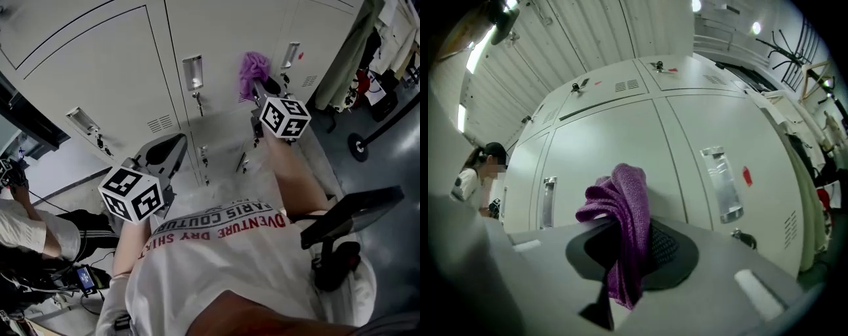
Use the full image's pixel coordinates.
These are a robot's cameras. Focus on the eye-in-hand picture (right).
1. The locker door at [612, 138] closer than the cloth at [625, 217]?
Nope.
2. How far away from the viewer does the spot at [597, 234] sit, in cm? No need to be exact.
The spot at [597, 234] has a depth from the camera of 6 centimeters.
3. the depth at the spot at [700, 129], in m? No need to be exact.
The estimated depth of the spot at [700, 129] from the camera is 0.15 meters.
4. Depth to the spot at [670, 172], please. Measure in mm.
The spot at [670, 172] sits 132 millimeters from the camera.
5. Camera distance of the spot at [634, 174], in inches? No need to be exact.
The z-distance from the camera to the spot at [634, 174] is 4 inches.
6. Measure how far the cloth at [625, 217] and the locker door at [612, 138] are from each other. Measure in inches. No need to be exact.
The actual distance between the cloth at [625, 217] and the locker door at [612, 138] is close to 5 inches.
